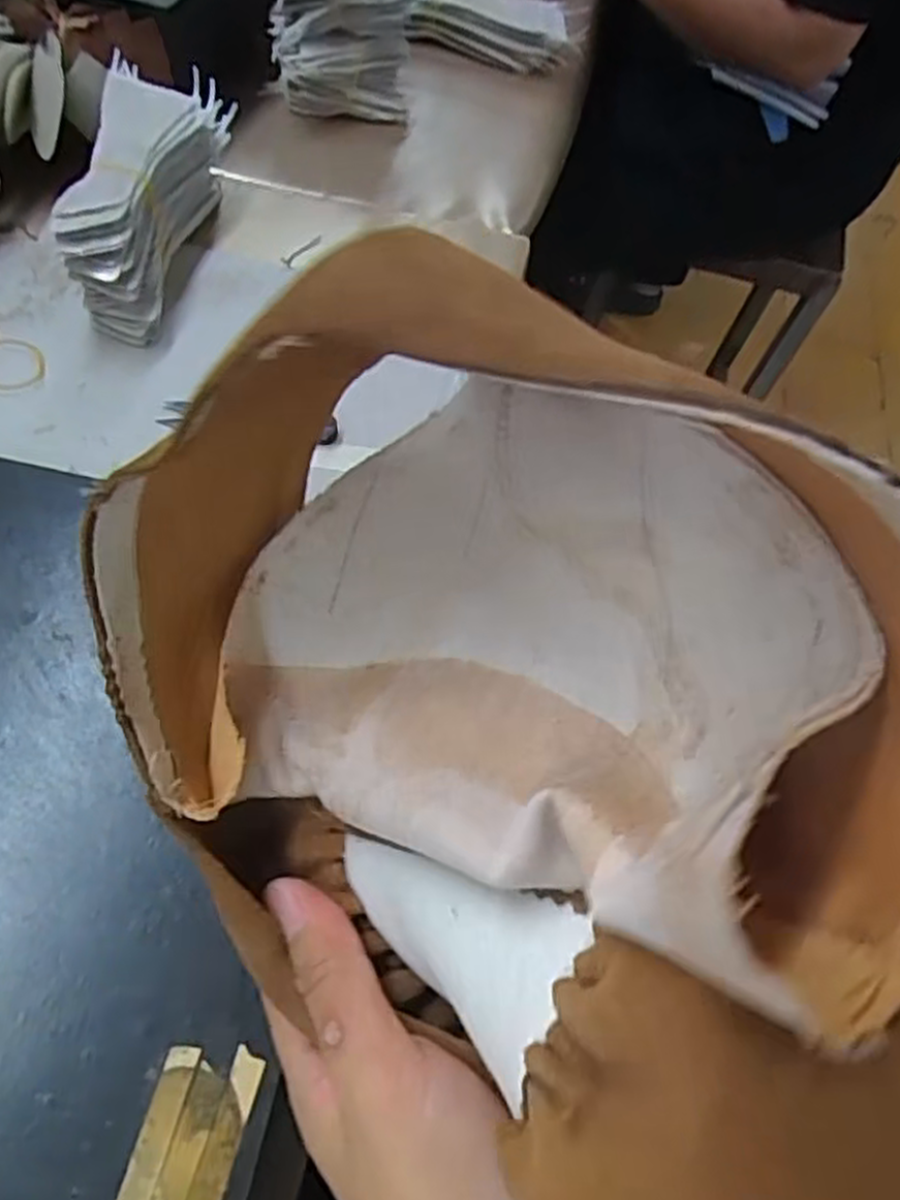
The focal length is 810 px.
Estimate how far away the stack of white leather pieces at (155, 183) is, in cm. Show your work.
Edge pixels: (196, 72), (95, 328)
Real span ≈ 17.9 cm
Span in pixels = √((196 - 95)² + (328 - 72)²) = 275 px
Distance from the camera = focal length × real span / span in pixels = 810 × 17.9 / 275 = 52.7 cm
